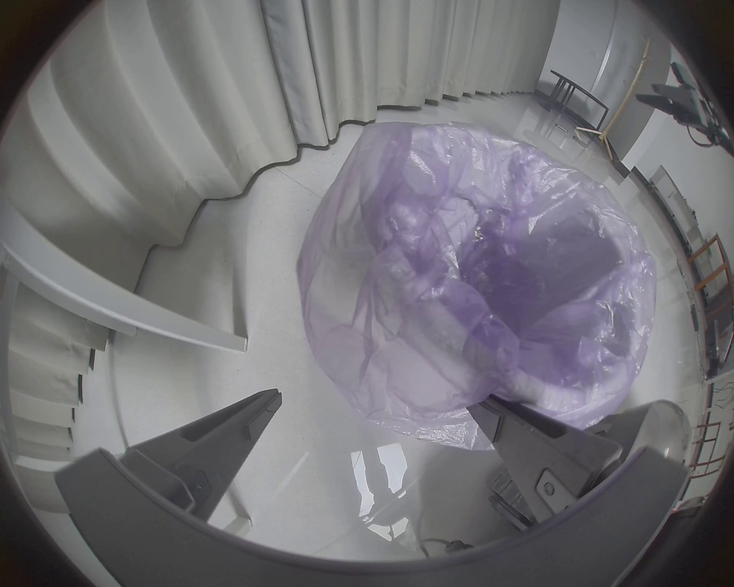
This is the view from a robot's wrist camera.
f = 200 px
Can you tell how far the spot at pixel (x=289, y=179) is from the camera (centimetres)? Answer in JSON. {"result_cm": 46.2}
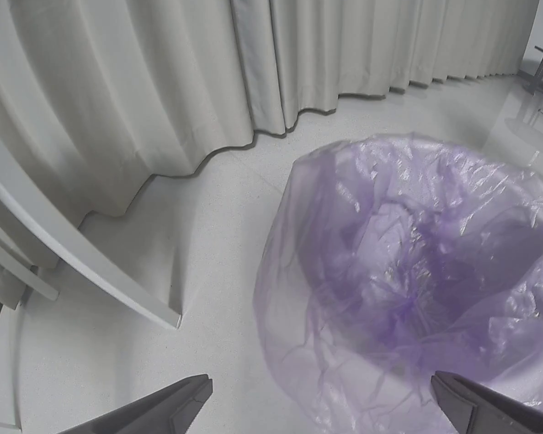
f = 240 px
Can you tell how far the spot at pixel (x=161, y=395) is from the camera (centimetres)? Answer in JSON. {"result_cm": 6.3}
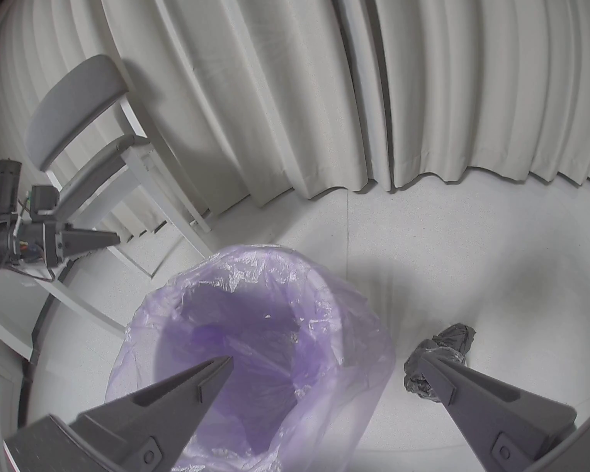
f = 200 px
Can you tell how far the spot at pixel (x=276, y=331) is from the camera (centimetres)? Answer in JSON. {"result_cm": 30.5}
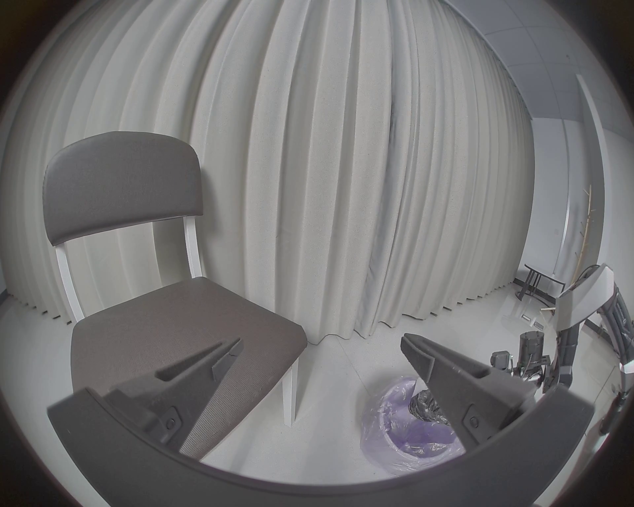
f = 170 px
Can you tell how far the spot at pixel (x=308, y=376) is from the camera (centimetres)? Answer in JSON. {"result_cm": 61.2}
